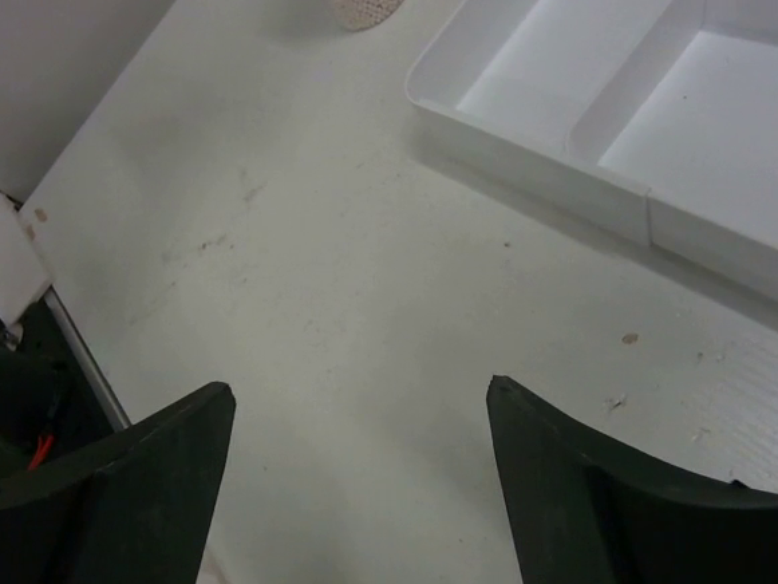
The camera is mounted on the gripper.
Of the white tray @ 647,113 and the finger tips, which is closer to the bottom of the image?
the finger tips
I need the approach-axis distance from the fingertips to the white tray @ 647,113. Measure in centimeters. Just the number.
13.8
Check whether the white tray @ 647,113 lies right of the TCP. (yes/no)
yes
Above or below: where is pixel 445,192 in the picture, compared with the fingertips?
above
